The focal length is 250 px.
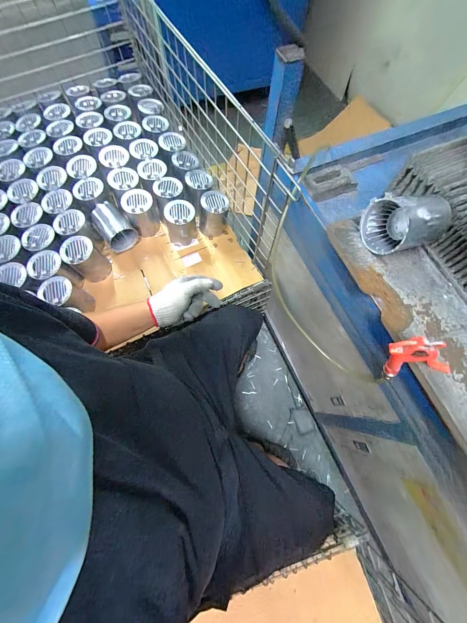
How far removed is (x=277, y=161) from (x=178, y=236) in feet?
1.412

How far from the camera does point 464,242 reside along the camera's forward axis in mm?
439

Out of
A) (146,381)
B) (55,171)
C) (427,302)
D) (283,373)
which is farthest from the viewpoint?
(283,373)

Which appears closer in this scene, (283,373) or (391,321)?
(391,321)

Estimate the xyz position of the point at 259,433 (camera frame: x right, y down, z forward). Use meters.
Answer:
(0.112, 0.528, 1.100)

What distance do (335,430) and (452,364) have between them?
1.809 ft

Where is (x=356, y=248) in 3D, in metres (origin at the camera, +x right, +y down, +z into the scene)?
(0.227, -0.116, 0.467)

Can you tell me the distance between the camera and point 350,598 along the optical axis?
0.646 m

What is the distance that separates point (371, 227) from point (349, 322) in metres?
0.201

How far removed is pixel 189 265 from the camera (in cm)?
80.2

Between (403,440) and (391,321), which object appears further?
(403,440)

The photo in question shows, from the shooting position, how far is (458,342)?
0.426 m

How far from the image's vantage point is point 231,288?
77.4 cm

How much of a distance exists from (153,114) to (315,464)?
4.839ft

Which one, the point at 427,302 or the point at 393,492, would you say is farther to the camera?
the point at 393,492

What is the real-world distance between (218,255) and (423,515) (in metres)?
0.836

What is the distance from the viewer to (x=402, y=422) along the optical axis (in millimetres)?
514

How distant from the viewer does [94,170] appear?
0.761 metres

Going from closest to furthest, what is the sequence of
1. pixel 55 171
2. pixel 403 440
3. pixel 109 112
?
pixel 403 440
pixel 55 171
pixel 109 112

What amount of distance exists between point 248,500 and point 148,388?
0.354 m

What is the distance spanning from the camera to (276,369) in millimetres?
1201

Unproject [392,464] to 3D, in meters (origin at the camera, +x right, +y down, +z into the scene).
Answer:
(0.385, 0.370, 0.613)

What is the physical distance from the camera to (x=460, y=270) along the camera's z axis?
461 mm
